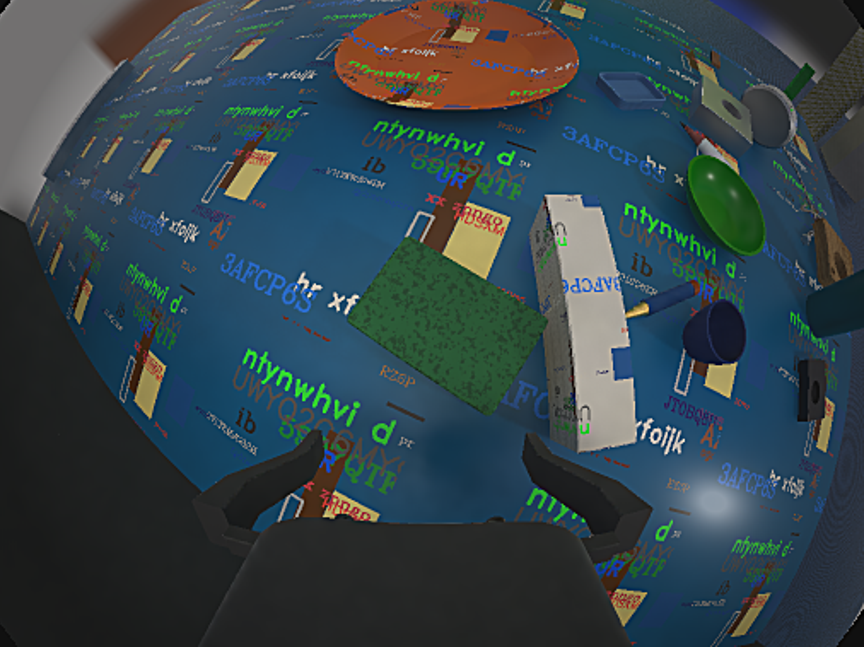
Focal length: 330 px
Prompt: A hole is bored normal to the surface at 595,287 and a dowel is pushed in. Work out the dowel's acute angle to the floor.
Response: Roughly 90 degrees

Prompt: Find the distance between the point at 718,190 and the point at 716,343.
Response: Roughly 156 millimetres

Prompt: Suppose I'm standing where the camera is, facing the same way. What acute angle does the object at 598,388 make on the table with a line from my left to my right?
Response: Roughly 87 degrees

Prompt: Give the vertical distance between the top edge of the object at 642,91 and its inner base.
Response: Roughly 10 millimetres

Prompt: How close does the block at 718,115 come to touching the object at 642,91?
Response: Roughly 36 millimetres

